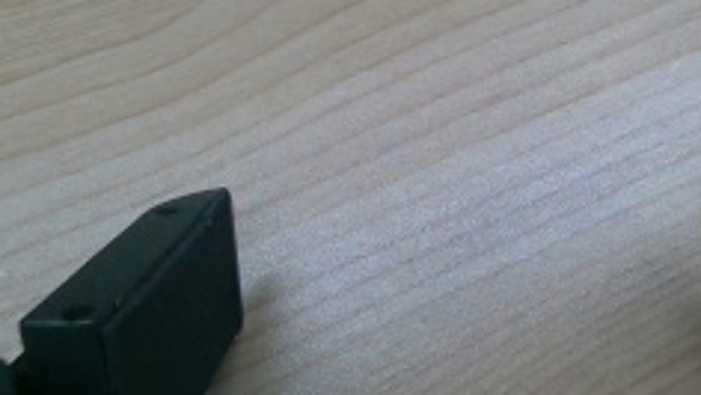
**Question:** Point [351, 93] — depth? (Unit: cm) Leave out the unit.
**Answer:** 13.0

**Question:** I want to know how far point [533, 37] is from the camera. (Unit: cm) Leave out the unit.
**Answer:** 13.2

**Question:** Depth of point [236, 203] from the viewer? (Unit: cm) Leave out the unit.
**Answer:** 12.2

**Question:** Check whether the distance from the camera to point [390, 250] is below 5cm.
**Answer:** No

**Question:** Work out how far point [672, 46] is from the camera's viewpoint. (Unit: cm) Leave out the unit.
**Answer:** 12.8

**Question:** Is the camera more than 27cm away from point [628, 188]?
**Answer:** No

